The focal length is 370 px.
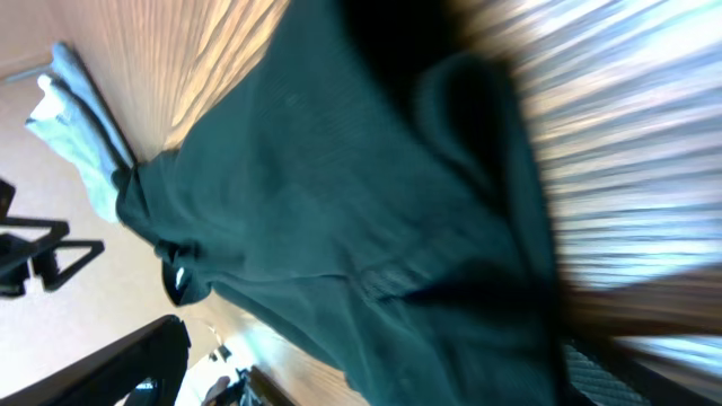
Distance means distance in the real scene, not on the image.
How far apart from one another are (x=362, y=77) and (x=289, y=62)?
26mm

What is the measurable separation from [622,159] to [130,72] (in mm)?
396

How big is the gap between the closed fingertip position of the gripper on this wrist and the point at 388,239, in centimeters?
2.7

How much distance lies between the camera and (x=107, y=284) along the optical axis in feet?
2.580

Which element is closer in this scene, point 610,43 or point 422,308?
point 610,43

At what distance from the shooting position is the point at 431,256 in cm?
9.5

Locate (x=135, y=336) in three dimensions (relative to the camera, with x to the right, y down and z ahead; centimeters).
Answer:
(-4.7, 2.9, 7.7)

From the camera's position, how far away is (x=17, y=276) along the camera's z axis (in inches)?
16.67

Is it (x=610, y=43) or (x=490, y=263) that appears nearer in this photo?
(x=610, y=43)

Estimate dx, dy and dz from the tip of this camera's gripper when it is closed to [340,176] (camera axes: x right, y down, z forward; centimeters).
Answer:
(-0.5, -4.2, 0.7)

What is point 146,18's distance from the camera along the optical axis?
0.232m

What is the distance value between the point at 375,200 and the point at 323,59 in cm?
3.7

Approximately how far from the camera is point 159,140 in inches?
14.86

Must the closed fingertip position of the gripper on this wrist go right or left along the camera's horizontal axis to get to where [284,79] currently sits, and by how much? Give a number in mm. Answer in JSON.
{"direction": "left", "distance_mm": 20}

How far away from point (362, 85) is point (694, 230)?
6.7 centimetres

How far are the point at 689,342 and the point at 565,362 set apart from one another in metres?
0.023

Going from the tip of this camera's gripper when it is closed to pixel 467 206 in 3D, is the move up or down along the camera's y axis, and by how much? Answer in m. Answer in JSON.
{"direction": "up", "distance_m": 0.034}

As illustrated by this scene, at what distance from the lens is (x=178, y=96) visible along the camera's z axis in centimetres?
25.4

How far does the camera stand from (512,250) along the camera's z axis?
86mm

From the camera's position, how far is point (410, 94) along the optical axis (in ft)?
0.258

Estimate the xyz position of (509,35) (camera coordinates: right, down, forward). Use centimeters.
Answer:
(2.9, -3.2, 6.9)

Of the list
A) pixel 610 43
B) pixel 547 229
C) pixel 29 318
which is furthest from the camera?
pixel 29 318

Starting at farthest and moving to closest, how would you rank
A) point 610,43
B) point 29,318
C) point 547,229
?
point 29,318
point 547,229
point 610,43

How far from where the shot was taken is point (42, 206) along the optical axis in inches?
28.94

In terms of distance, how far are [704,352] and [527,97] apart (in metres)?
0.058

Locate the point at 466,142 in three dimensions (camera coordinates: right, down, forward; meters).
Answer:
(0.023, -0.012, 0.078)

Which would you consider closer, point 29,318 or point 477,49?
point 477,49
